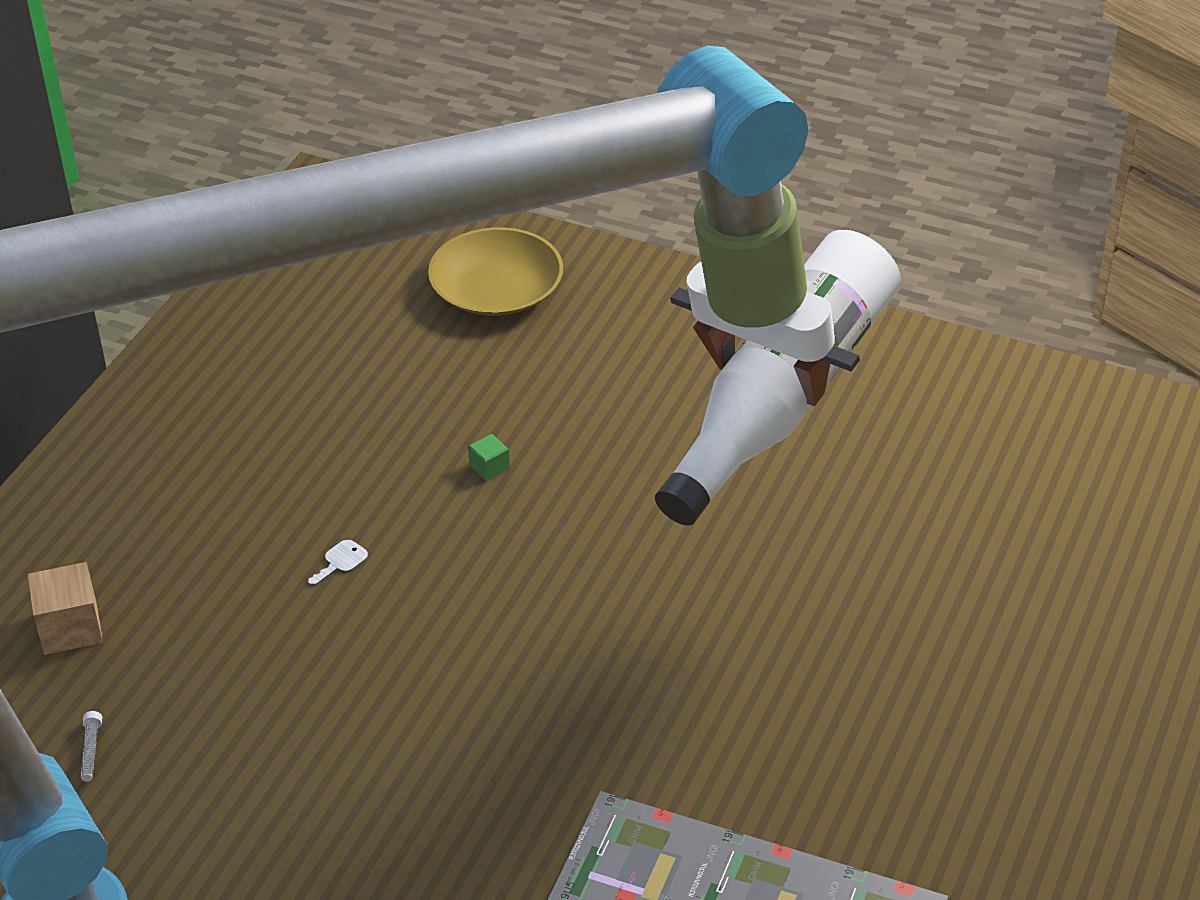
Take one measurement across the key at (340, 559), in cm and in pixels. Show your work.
Actual size ≈ 4.7 cm
Endpoints: (308, 583), (360, 546)
Apparent size = √((360 - 308)² + (583 - 546)²) = 64 px
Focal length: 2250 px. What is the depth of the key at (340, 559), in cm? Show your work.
Depth = focal length · actual size / apparent size = 2250 · 4.7 / 64 = 165.2 cm
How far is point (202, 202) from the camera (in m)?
1.099
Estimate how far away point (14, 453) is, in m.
2.202
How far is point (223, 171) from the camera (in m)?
3.373
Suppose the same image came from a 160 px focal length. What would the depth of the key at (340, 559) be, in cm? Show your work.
Depth = focal length · actual size / apparent size = 160 · 4.7 / 64 = 11.8 cm
